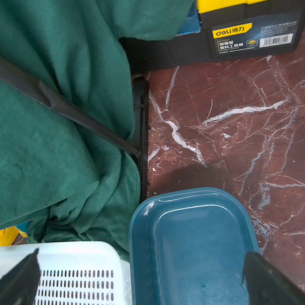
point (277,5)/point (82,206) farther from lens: point (82,206)
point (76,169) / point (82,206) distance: 11.6 centimeters
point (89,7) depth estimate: 21.4 centimeters
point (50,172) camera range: 25.5 centimeters
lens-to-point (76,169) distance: 27.7 centimeters
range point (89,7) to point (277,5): 22.9 centimeters
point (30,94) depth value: 18.7 centimeters
